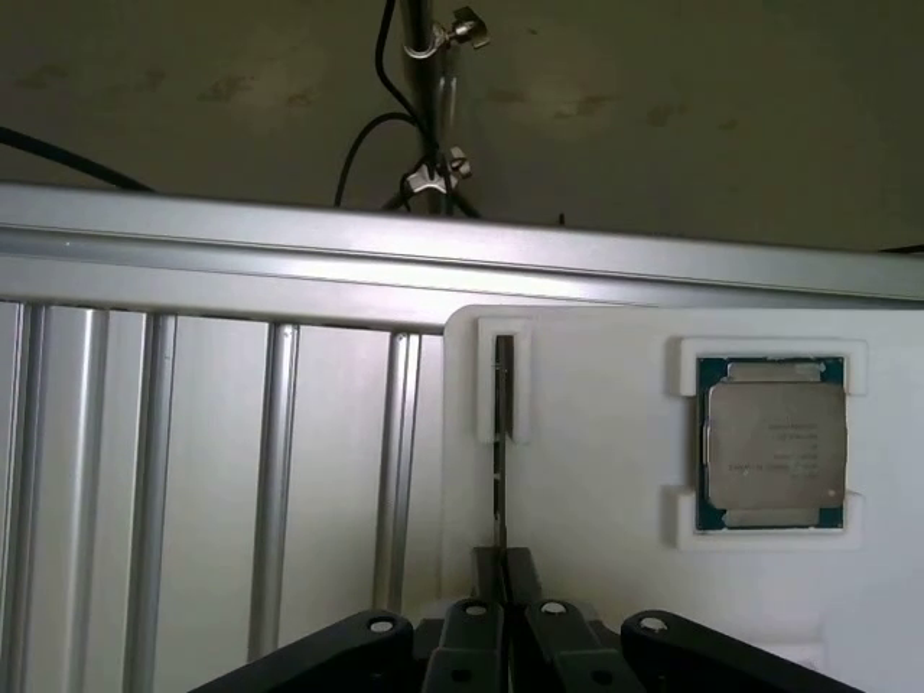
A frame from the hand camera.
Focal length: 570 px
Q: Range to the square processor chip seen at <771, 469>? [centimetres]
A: Roughly 17 cm.
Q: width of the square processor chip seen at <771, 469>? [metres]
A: Roughly 0.04 m.
